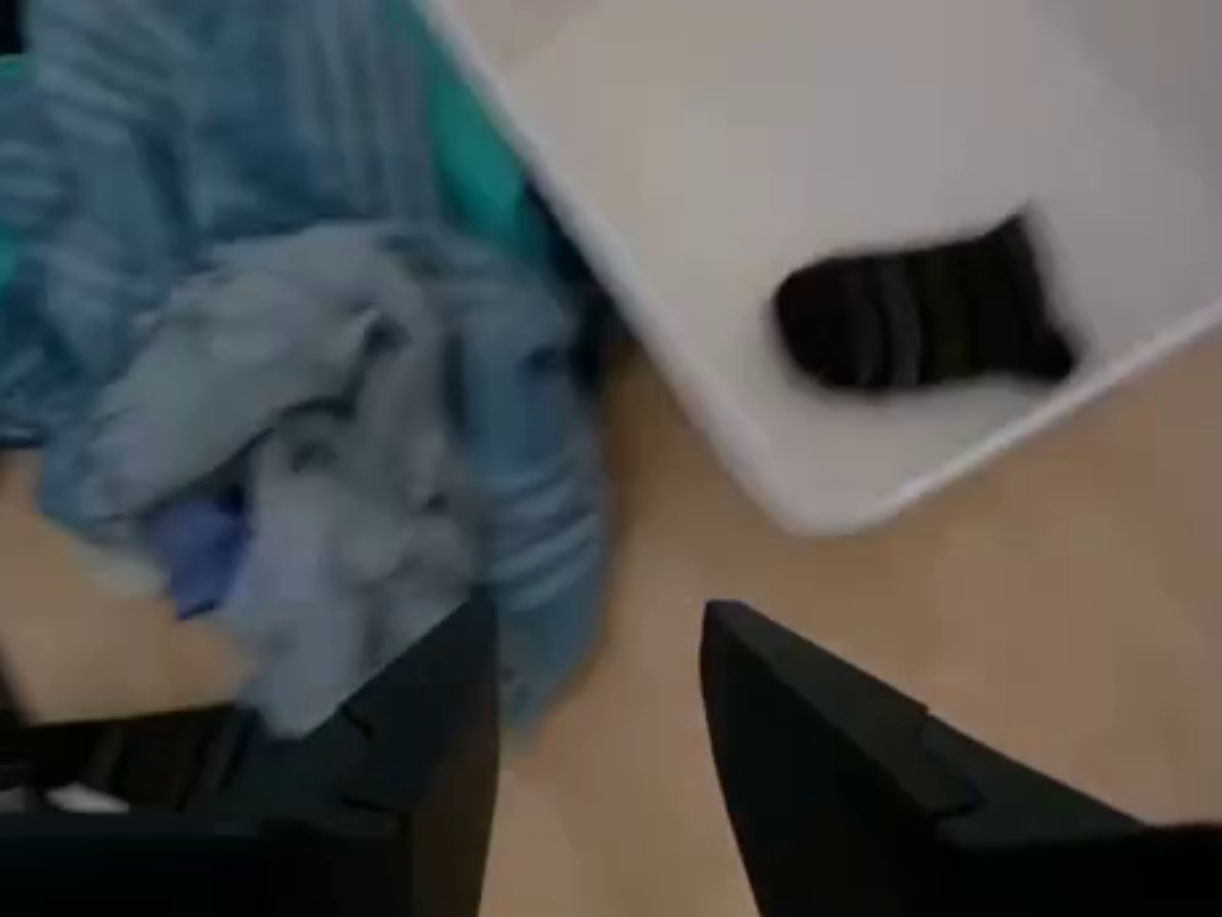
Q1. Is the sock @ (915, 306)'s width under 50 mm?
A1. no

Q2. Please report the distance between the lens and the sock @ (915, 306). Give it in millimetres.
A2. 408 mm

